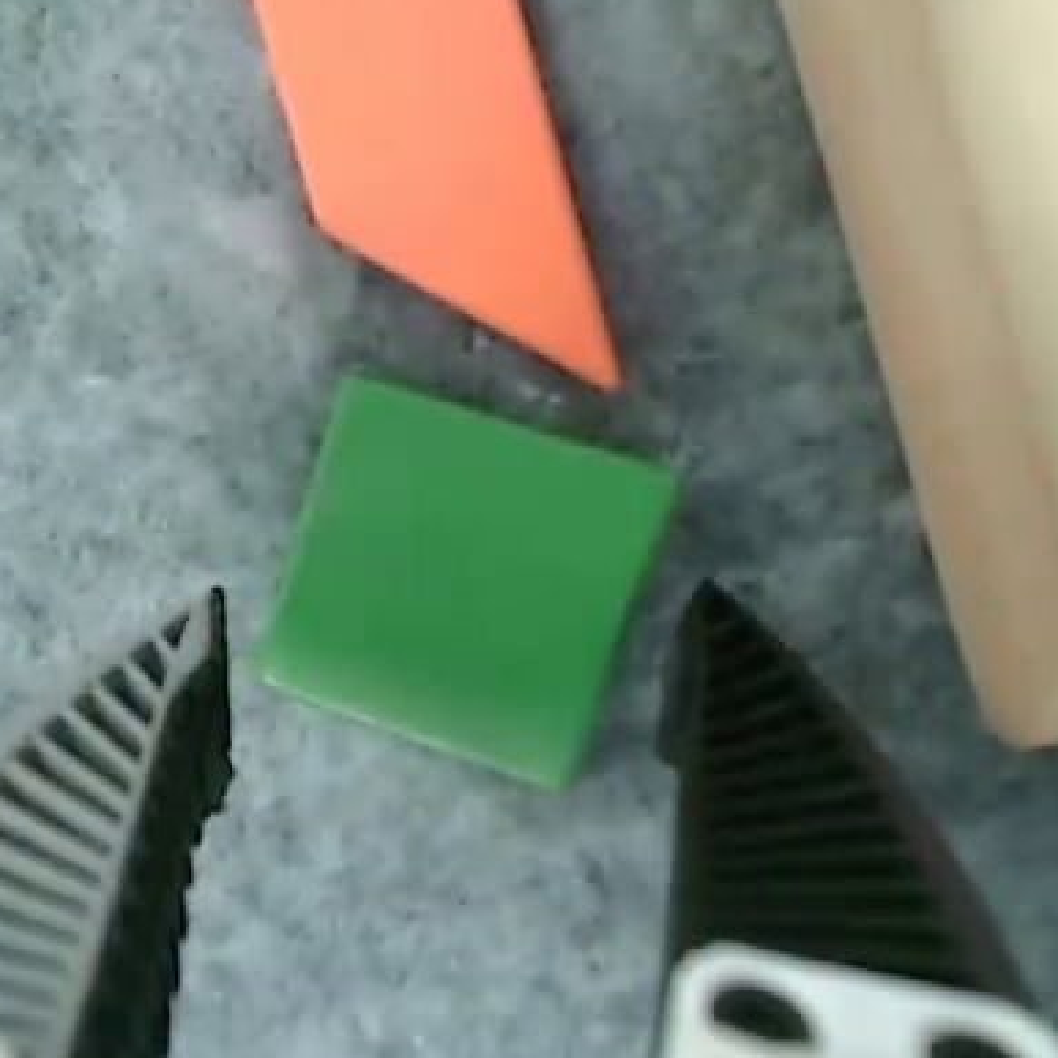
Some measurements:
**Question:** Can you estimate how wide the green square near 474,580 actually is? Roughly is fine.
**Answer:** Around 4 centimetres

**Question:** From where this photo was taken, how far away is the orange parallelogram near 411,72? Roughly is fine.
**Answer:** Around 12 centimetres

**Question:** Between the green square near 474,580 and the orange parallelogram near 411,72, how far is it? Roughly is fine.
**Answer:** Around 5 centimetres

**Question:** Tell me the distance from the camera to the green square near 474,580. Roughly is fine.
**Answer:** Around 13 centimetres

